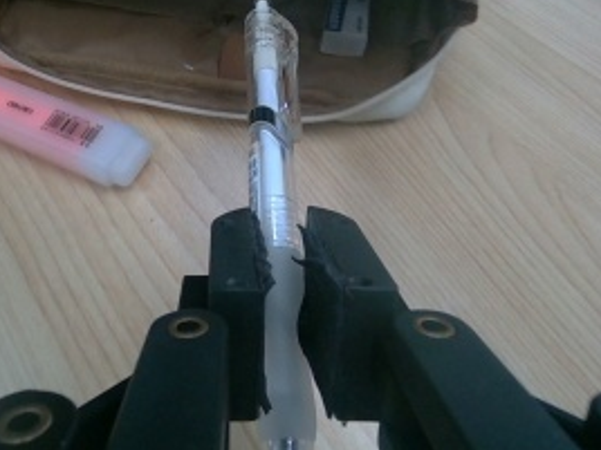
Operator: What's the 3D distance the spot at (308, 195) to the spot at (117, 151)?
Robot: 73 mm
Operator: If you measured from the camera, would the orange highlighter seen at (21, 115) or the spot at (99, 433) be closer?
Robot: the spot at (99, 433)
Operator: Give the depth of the spot at (178, 200) relative to the camera.
Robot: 180 mm
